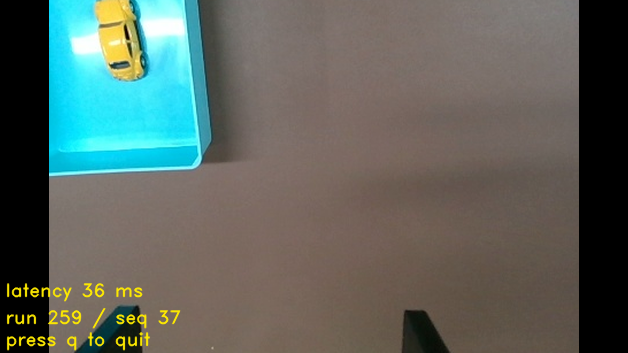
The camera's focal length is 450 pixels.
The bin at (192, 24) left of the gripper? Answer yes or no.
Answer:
yes
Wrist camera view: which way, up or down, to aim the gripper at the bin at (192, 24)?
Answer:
Shift up, then it points at the bin at (192, 24).
